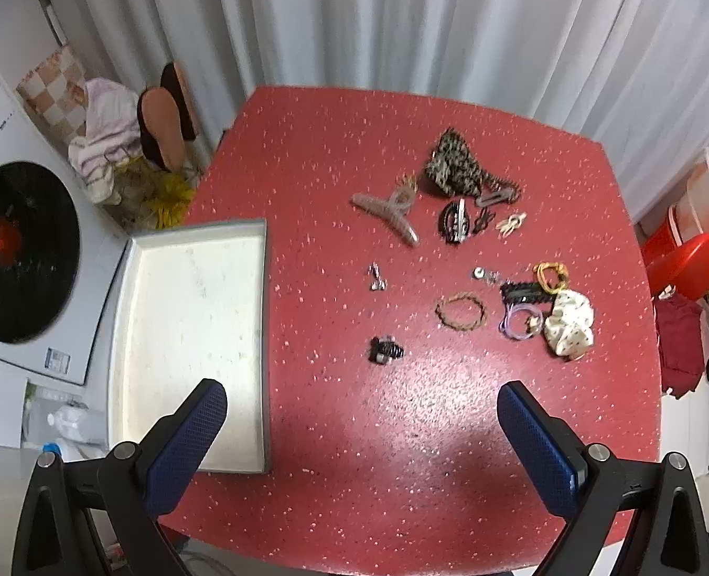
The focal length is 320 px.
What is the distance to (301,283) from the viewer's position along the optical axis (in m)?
0.383

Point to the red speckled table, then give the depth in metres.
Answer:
(409, 429), 0.316 metres

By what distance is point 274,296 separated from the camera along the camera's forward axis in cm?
37.6

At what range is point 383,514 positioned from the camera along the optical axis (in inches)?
10.99

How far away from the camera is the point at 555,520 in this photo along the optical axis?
0.261 m

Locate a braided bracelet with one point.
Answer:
(460, 312)

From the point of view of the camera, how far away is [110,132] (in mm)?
565

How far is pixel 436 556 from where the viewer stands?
0.256 m

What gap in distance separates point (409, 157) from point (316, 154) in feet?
0.469

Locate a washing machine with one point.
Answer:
(6, 251)

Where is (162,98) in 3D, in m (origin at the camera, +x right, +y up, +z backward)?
(-0.427, 0.418, -0.535)

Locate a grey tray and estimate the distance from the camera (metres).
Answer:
[189,329], 0.354 metres

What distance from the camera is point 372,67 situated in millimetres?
691

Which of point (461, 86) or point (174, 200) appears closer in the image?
point (461, 86)

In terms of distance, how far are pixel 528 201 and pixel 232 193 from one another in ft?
1.457

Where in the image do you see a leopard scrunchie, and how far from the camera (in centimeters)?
(454, 169), 41.2 centimeters

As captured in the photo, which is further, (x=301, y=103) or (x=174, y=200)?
(x=174, y=200)

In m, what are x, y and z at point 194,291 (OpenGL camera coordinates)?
(-0.201, -0.005, -0.373)

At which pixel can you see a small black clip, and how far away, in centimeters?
(384,350), 33.0 centimeters

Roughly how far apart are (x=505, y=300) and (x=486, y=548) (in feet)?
0.996

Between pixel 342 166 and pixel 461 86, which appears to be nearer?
pixel 342 166

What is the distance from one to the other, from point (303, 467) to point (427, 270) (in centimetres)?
26.7

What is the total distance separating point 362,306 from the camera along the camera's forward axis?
1.216 ft
